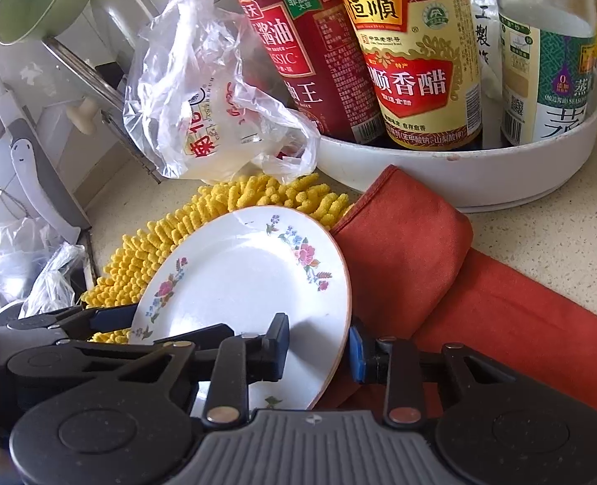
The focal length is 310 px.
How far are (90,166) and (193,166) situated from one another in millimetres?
477

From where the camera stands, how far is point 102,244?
38.1cm

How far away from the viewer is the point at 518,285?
14.5cm

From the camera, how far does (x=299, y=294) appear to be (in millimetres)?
156

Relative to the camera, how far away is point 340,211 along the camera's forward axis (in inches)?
8.26

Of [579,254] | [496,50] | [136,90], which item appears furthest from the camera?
[136,90]

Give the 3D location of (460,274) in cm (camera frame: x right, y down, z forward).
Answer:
(9.5, 1.9, 16.4)

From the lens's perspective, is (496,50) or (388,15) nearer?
(388,15)

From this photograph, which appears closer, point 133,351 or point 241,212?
point 133,351

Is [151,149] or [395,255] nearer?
[395,255]

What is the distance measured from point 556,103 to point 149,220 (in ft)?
1.343

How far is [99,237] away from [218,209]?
27.8cm

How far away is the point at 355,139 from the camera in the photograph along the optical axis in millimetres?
199

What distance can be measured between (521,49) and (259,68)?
0.509 ft

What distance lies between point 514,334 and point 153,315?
0.236m

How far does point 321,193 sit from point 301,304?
0.336 feet

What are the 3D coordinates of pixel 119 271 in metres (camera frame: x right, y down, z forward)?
(-0.176, 0.027, 0.266)

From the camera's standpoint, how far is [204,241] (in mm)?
208

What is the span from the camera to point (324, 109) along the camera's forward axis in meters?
0.184

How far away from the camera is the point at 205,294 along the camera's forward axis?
193 mm

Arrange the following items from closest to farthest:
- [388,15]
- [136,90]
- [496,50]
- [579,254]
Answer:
[388,15] < [579,254] < [496,50] < [136,90]

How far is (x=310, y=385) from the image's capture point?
0.396ft

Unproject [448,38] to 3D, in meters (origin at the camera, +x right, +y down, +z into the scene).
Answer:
(0.067, -0.094, 0.107)
